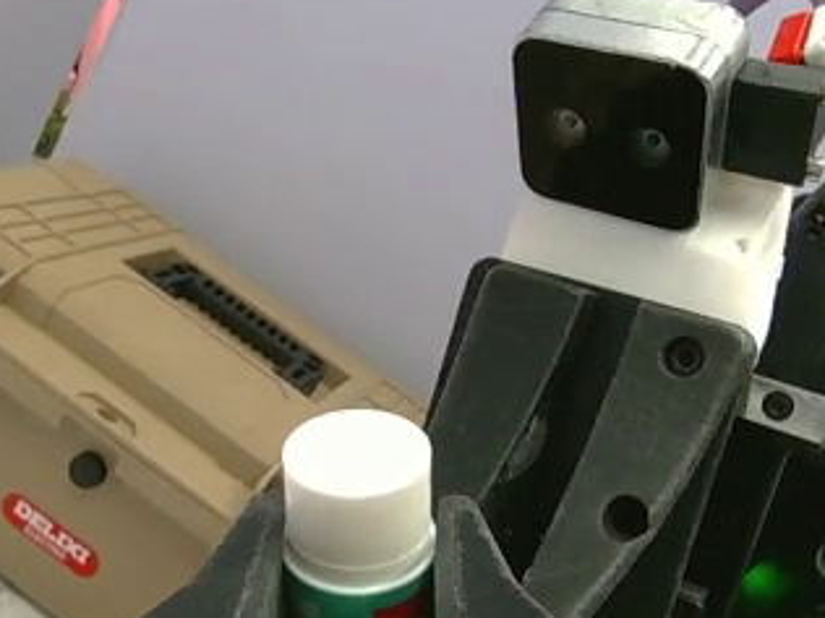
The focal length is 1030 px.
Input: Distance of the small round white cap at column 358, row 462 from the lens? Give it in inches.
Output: 4.7
